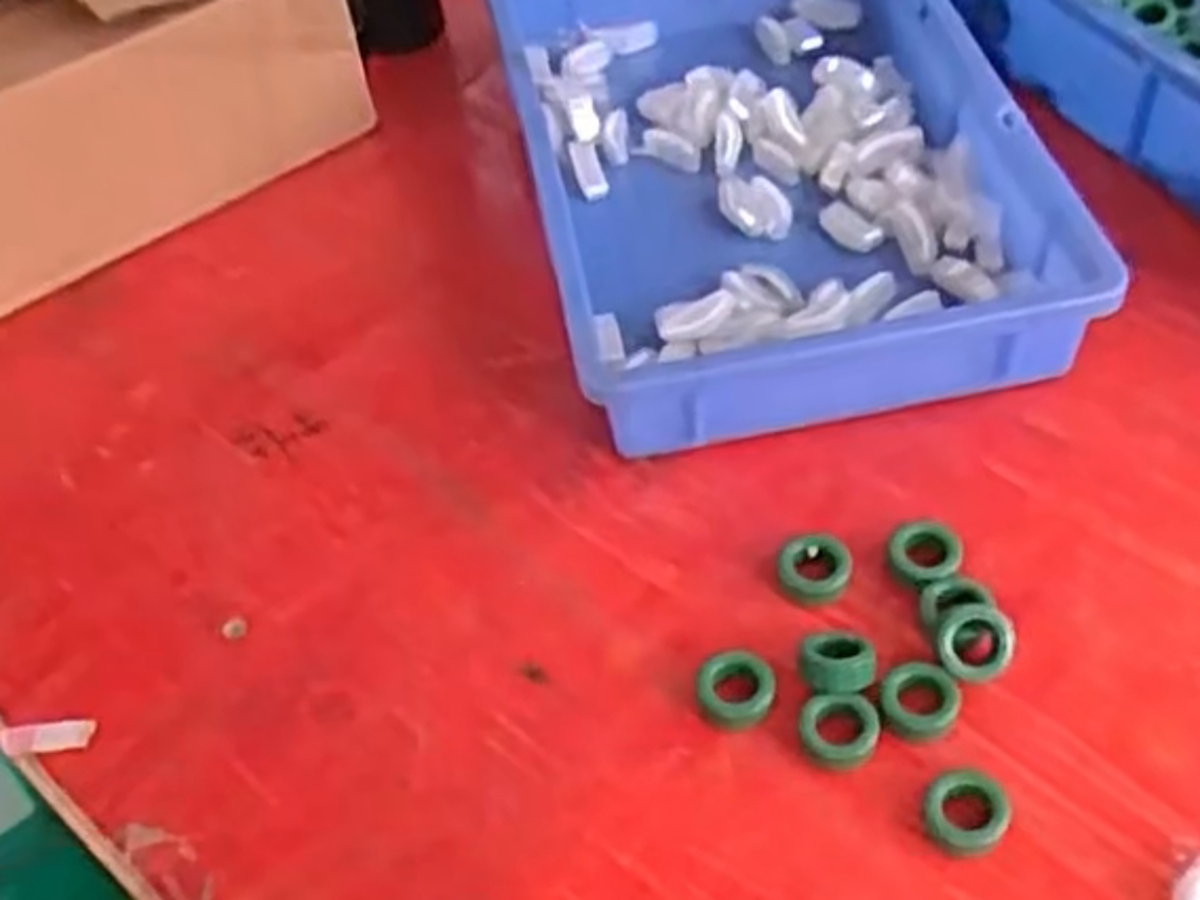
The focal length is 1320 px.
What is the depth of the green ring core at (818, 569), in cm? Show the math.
Edges: (773, 569), (852, 569)
Physical size ≈ 3.3 cm
Apparent size = 852 - 773 = 79 px
Distance = focal length × physical size / apparent size = 1320 × 3.3 / 79 = 55.1 cm
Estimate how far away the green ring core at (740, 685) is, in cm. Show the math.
Edges: (693, 689), (776, 689)
Physical size ≈ 3.3 cm
Apparent size = 776 - 693 = 83 px
Distance = focal length × physical size / apparent size = 1320 × 3.3 / 83 = 52.5 cm
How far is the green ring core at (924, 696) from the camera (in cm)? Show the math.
Edges: (877, 701), (961, 701)
Physical size ≈ 3.2 cm
Apparent size = 961 - 877 = 84 px
Distance = focal length × physical size / apparent size = 1320 × 3.2 / 84 = 50.3 cm
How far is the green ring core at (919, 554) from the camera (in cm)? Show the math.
Edges: (885, 554), (963, 554)
Physical size ≈ 3.3 cm
Apparent size = 963 - 885 = 78 px
Distance = focal length × physical size / apparent size = 1320 × 3.3 / 78 = 55.8 cm
